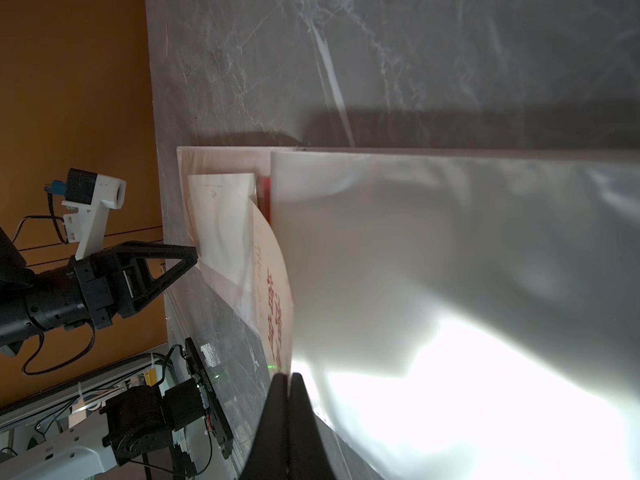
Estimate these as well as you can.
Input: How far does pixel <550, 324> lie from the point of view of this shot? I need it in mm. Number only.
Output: 85
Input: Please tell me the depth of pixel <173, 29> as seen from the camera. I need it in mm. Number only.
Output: 300
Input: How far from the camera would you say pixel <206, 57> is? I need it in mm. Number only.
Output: 248
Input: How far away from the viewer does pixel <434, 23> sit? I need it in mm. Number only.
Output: 105
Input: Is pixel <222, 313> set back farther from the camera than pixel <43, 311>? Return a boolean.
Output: true
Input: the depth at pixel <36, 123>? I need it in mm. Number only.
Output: 363
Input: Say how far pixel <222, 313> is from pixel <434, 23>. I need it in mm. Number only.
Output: 334
